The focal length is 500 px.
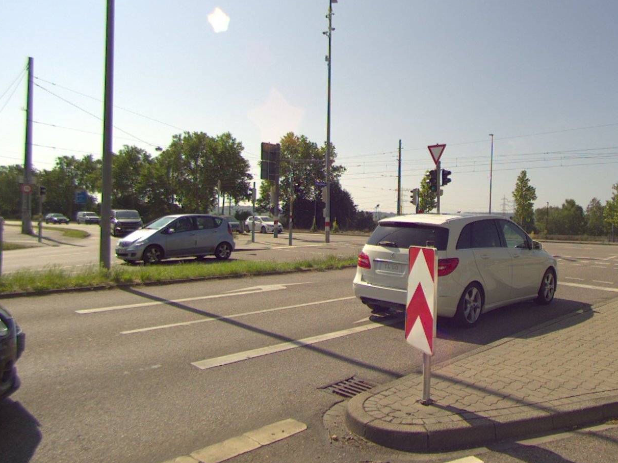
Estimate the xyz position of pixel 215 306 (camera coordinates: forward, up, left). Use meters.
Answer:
(8.06, -1.13, 1.42)

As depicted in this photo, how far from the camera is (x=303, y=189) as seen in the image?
79046mm

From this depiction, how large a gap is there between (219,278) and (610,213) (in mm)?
52329

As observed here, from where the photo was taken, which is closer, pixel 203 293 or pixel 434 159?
pixel 203 293

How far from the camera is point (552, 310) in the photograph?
758 cm

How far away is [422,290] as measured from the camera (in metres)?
3.90

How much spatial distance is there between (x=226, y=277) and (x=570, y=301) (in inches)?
279

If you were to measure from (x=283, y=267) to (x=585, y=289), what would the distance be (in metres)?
6.96

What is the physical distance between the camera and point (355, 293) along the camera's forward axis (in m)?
7.07

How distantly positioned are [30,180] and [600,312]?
39504 millimetres

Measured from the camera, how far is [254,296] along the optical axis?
902 centimetres

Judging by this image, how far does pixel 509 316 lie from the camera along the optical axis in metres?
7.20

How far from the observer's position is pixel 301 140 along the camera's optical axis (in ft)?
253

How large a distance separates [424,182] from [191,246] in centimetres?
5239

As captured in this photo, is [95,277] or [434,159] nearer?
[95,277]

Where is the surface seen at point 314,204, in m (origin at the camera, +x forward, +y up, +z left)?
(77.27, 3.97, -1.04)

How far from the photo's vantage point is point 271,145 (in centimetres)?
3498

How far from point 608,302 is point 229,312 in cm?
601

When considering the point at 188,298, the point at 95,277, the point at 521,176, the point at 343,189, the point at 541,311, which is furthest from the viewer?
the point at 343,189

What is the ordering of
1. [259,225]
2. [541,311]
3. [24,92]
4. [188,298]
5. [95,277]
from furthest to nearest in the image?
[259,225]
[24,92]
[95,277]
[188,298]
[541,311]

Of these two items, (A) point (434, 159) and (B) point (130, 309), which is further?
(A) point (434, 159)

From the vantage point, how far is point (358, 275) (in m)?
7.15

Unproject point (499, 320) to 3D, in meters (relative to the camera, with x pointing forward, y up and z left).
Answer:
(6.96, -1.24, -2.74)
